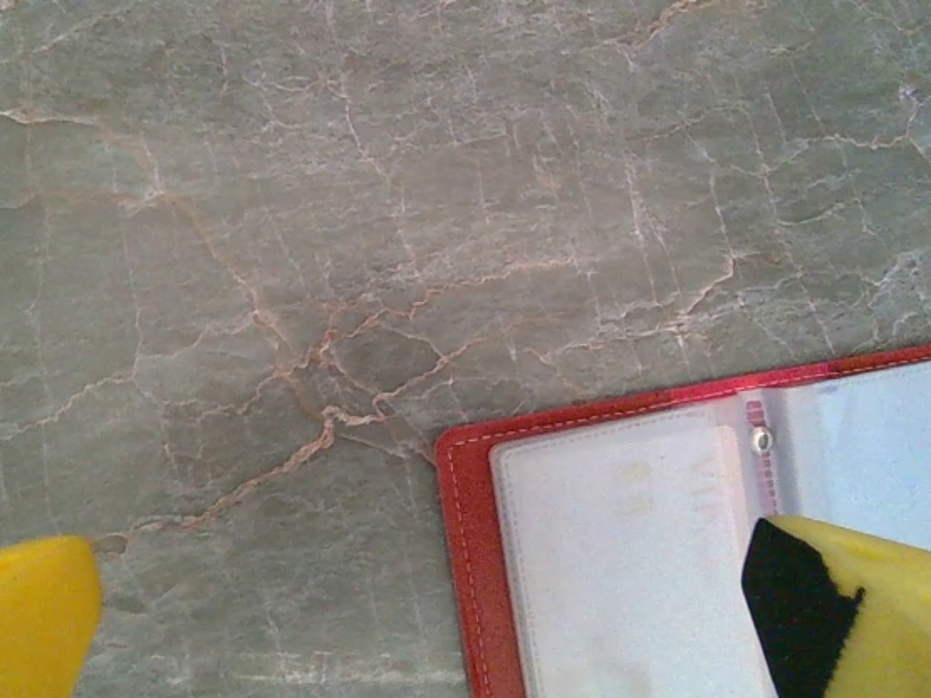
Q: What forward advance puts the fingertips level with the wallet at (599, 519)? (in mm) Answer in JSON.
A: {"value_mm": 47}
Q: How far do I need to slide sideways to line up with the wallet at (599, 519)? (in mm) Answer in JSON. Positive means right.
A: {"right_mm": 42}
